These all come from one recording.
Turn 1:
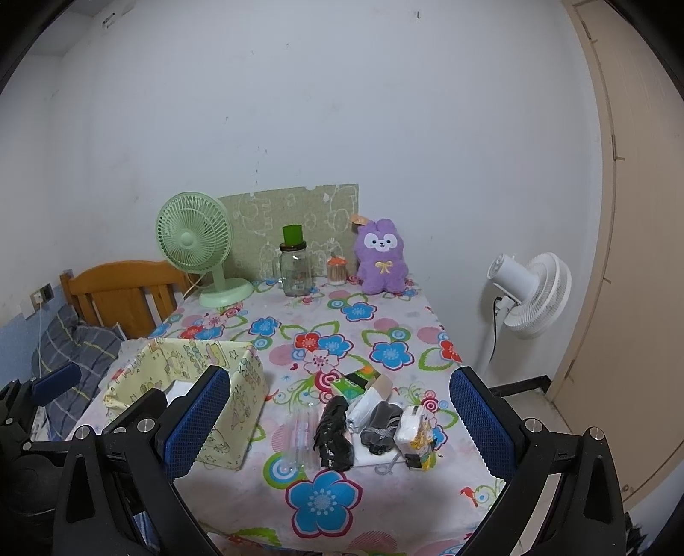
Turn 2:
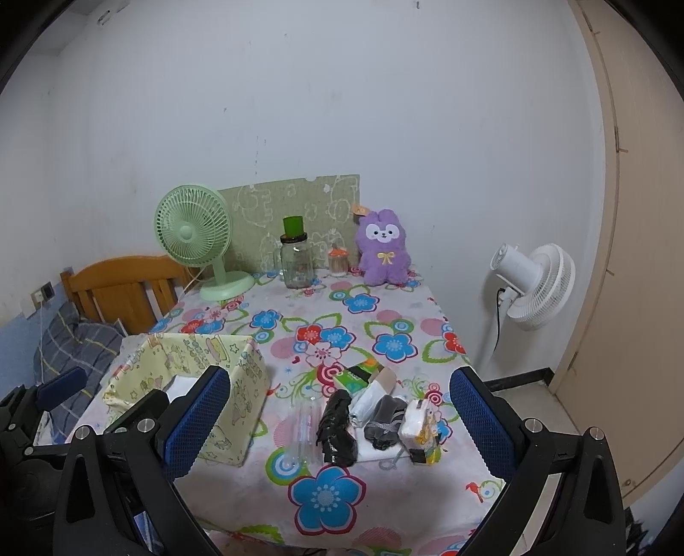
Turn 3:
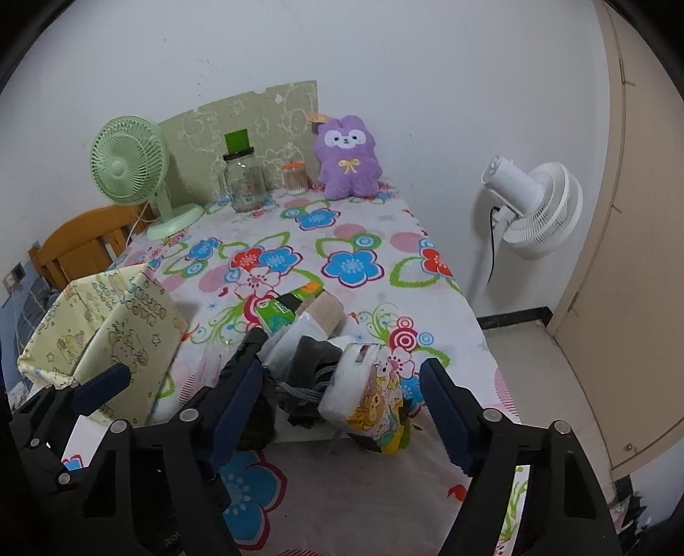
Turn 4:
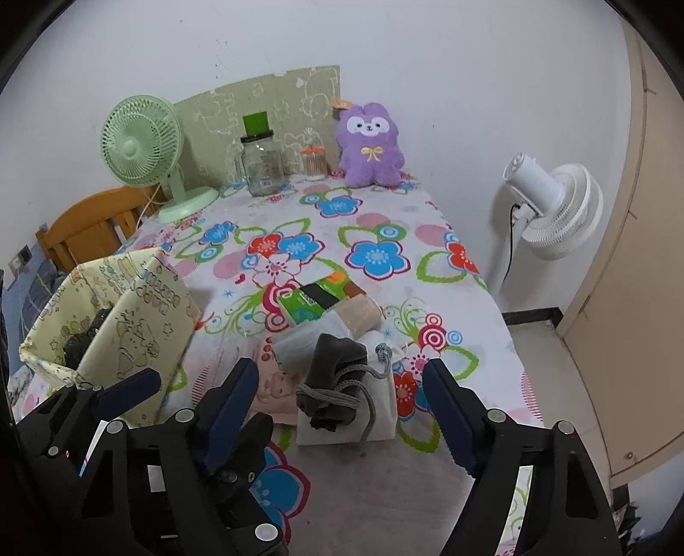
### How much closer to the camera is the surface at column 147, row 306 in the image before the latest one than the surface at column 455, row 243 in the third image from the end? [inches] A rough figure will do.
23

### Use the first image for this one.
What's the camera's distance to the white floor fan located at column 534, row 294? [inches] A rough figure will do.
24

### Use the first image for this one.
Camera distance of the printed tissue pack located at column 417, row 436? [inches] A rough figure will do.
9

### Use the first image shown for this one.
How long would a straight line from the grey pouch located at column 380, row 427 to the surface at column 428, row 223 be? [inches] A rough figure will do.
26

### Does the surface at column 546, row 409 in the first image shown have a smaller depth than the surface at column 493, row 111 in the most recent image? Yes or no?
no

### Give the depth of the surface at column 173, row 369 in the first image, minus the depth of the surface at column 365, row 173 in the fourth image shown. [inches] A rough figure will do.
-4

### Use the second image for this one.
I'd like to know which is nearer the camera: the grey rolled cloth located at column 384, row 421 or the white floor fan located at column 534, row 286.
grey rolled cloth

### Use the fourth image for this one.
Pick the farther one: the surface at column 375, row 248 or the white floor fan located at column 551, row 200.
white floor fan located at column 551, row 200

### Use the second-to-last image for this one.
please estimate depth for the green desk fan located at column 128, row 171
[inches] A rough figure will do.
14

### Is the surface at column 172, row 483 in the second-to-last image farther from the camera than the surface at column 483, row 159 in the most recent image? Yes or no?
no

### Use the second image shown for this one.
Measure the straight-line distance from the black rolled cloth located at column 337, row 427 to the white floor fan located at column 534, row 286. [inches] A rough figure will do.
28

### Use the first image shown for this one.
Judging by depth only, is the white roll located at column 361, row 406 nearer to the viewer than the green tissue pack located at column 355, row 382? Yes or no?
yes

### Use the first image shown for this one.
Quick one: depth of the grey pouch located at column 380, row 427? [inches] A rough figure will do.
10

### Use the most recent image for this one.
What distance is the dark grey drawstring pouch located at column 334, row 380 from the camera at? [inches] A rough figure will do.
6

